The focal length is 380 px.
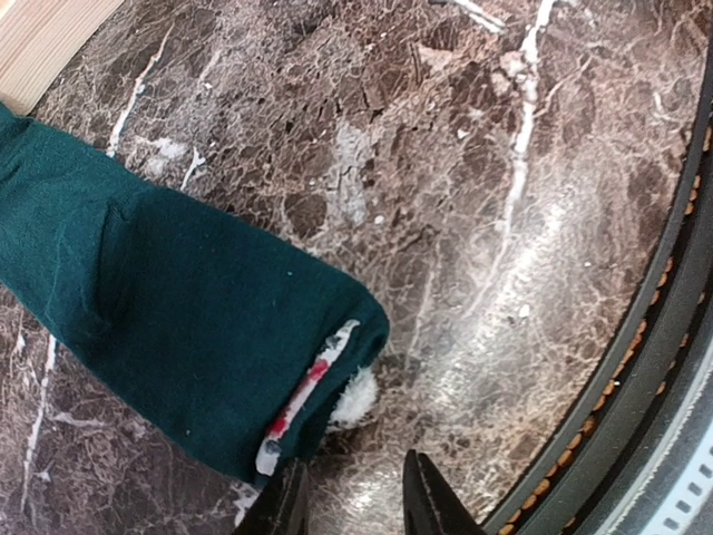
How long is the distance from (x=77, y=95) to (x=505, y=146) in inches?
8.02

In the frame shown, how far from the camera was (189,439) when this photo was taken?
0.122 meters

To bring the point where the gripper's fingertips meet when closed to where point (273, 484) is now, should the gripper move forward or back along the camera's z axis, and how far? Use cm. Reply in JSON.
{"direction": "back", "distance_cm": 1.8}

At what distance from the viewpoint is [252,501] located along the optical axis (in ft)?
0.432

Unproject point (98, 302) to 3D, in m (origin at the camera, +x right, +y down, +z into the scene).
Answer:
(-0.093, 0.013, 0.122)

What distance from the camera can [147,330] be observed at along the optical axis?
0.127 meters

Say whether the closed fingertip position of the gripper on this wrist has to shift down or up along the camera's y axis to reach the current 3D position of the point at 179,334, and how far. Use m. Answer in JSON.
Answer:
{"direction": "up", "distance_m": 0.028}

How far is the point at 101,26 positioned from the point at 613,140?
0.864ft

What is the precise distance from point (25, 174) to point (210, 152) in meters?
0.107

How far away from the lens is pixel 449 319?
133 millimetres

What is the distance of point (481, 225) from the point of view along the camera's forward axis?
0.441ft

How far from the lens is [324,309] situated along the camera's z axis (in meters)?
0.124

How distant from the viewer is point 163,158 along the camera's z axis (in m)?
0.142

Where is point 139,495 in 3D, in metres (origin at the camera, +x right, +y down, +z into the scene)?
(-0.093, 0.101, 0.134)

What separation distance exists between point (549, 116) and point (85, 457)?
25.8 centimetres

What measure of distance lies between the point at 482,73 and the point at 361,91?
0.171 feet

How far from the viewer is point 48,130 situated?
138 mm

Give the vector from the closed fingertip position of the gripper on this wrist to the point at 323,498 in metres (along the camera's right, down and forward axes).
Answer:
(-0.011, 0.037, 0.040)

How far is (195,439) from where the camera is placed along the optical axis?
121mm

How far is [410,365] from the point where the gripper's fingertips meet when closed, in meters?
0.050

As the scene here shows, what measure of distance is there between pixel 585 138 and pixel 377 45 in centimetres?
9.7

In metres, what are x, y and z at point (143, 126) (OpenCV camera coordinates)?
(-0.090, -0.062, 0.144)
